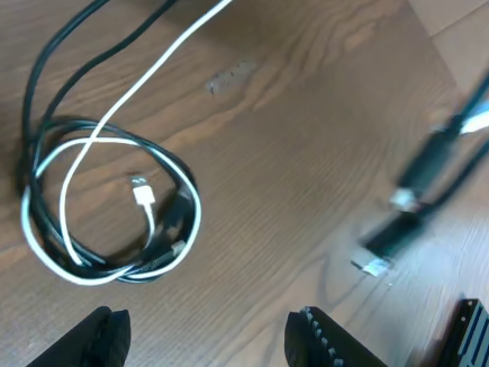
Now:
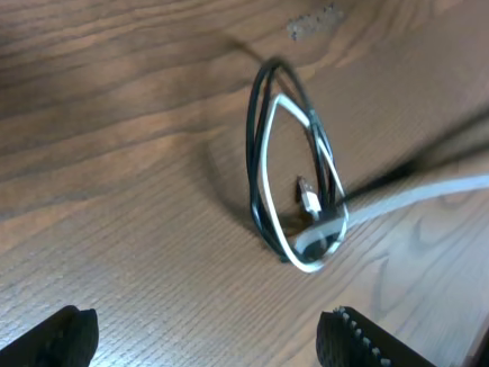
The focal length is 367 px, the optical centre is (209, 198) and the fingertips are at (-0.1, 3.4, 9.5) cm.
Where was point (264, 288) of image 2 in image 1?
[209, 292]
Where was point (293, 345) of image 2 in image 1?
[242, 338]
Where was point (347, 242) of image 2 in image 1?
[285, 249]
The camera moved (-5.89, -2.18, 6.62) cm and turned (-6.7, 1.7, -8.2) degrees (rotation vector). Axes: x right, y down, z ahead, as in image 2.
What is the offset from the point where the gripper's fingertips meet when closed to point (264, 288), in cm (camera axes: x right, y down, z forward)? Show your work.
In image 1: (209, 292)
Lens distortion: small
With the camera's turn undone = (209, 292) rotated by (6.7, -1.7, 8.2) degrees = (188, 246)
Disparity in x = 188 − 264 = -76 px
Pixels from centre = 188 − 209 = -21 px
Depth = (focal length × move right − pixels from centre × move ahead) ÷ disparity = (367 × (-5.89) − (-21) × 6.62) ÷ (-76) = (-2161.63 − (-139.02)) ÷ (-76) = -2022.61 ÷ (-76) = 26.6 cm
Right of the camera = (x − centre x) × depth ÷ focal length = (264 − 209) × 26.6 ÷ 367 = 4.0 cm
Down from the camera = (y − centre y) × depth ÷ focal length = (288 − 198) × 26.6 ÷ 367 = 6.5 cm
Offset = (right, down, depth) − fingertips = (4.0, 6.5, 26.6) − (-0.1, 3.4, 9.5) = (4.1, 3.1, 17.1) cm
Is that point where the fingertips would close? no
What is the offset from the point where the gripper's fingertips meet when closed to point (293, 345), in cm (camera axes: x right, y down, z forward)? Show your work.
In image 1: (242, 338)
Lens distortion: small
With the camera's turn undone = (242, 338) rotated by (6.7, -1.7, 8.2) degrees = (214, 293)
Disparity in x = 214 − 293 = -79 px
Pixels from centre = 214 − 209 = 5 px
Depth = (focal length × move right − pixels from centre × move ahead) ÷ disparity = (367 × (-5.89) − 5 × 6.62) ÷ (-79) = (-2161.63 − 33.1) ÷ (-79) = -2194.73 ÷ (-79) = 27.8 cm
Right of the camera = (x − centre x) × depth ÷ focal length = (293 − 209) × 27.8 ÷ 367 = 6.4 cm
Down from the camera = (y − centre y) × depth ÷ focal length = (345 − 198) × 27.8 ÷ 367 = 11.1 cm
Offset = (right, down, depth) − fingertips = (6.4, 11.1, 27.8) − (-0.1, 3.4, 9.5) = (6.5, 7.7, 18.3) cm
Is that point where the fingertips would close? no
